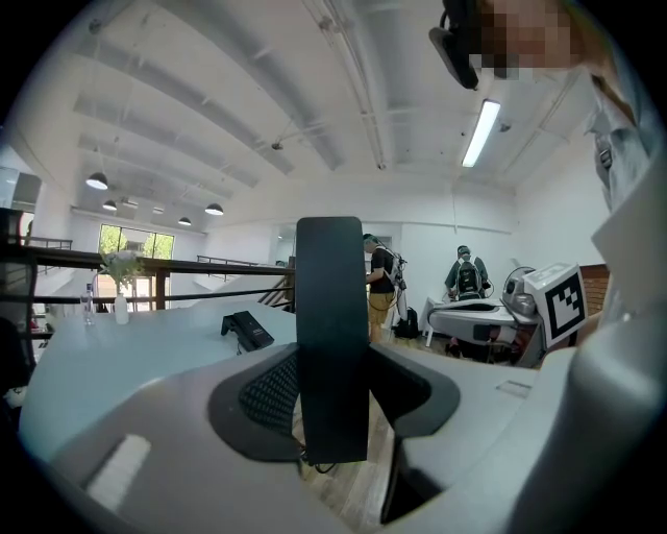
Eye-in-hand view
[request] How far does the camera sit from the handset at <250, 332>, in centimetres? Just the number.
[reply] 52.6
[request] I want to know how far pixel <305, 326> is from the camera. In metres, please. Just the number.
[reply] 0.094
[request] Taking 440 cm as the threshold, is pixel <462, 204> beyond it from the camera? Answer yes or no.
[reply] no
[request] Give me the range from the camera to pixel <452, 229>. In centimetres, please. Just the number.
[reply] 253.2
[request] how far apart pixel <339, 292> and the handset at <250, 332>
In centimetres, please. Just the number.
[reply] 57.6
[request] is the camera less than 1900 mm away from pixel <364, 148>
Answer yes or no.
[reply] no
